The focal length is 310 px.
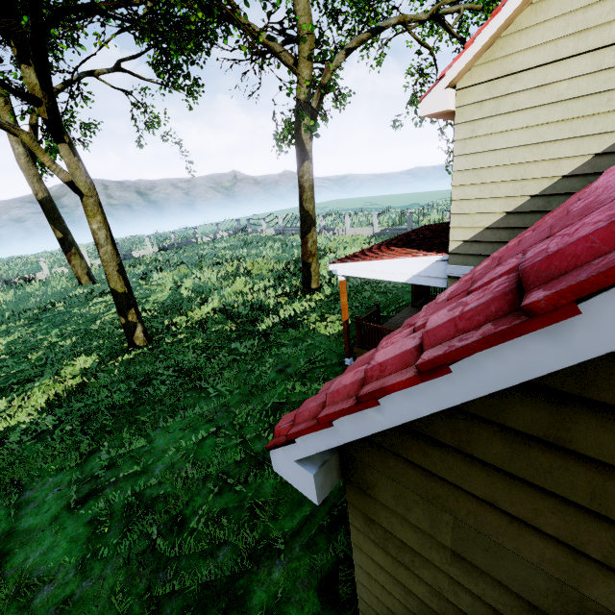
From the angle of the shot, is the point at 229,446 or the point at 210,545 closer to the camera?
the point at 210,545

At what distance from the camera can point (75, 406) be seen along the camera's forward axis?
9039mm

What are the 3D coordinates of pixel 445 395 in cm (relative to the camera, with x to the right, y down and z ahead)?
(52, 33, 115)

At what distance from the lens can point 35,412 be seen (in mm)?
8945

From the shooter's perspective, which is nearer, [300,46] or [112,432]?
[112,432]

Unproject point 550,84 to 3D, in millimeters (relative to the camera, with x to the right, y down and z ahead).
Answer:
(3452, -3179, 4375)

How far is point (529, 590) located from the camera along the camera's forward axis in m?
1.53

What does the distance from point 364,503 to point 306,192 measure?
13468mm

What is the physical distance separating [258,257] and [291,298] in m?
10.0

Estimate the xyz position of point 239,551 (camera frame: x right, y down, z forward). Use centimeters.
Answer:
(-103, 369, 466)

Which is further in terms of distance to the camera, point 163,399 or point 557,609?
point 163,399

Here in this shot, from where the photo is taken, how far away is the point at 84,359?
11781 mm

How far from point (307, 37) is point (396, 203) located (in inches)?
2205

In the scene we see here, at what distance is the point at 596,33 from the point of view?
393 centimetres

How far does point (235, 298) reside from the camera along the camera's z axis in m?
16.2

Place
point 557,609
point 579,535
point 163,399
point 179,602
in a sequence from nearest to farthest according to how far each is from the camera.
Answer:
point 579,535
point 557,609
point 179,602
point 163,399

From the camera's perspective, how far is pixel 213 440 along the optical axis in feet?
23.6

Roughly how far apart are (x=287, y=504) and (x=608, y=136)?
292 inches

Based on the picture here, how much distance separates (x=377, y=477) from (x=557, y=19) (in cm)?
611

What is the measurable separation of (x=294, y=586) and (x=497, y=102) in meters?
7.86

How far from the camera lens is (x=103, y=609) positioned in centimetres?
438

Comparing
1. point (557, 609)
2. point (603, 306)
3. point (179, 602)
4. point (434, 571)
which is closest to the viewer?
point (603, 306)

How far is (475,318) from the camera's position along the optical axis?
1088 millimetres
